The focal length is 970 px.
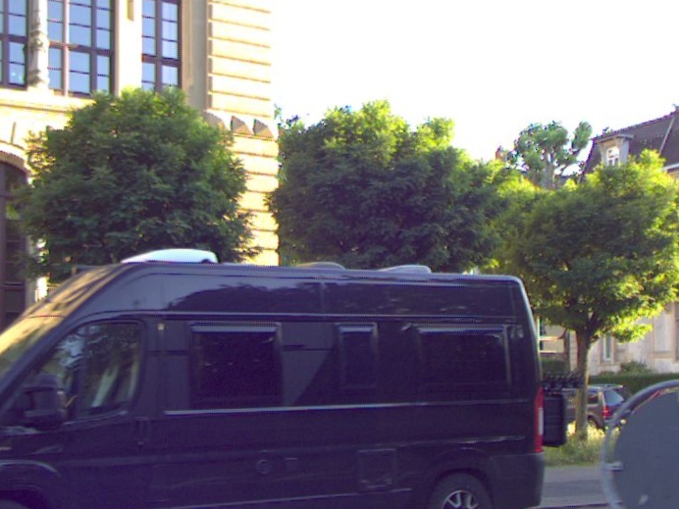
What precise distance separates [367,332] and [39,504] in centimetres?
302

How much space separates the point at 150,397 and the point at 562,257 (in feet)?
44.8

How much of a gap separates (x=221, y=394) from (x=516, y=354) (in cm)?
298

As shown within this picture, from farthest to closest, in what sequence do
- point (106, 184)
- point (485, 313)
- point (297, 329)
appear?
point (106, 184) > point (485, 313) > point (297, 329)

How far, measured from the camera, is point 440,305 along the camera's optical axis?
865cm

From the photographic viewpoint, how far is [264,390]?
7513mm

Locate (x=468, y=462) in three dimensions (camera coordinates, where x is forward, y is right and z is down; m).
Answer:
(8.85, 1.16, 1.83)

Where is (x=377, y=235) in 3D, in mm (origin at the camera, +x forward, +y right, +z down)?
(16400, 595, -283)

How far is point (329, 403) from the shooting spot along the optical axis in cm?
783

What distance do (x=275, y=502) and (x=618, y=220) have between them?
40.7ft

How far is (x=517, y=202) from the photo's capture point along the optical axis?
66.9ft

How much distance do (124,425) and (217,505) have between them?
1022 millimetres

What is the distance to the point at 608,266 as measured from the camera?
18.4 meters

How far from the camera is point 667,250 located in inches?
735

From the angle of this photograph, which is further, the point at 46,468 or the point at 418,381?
the point at 418,381

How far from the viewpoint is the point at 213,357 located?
9368 mm

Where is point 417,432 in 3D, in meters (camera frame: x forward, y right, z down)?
(8.39, 0.66, 1.48)

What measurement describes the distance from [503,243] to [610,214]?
2.05 meters

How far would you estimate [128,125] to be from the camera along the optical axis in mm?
14253

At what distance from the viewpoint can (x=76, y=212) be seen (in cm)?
1365

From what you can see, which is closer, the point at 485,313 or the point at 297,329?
the point at 297,329

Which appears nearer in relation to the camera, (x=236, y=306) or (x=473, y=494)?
(x=236, y=306)

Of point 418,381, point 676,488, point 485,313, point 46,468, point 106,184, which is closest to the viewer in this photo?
point 676,488
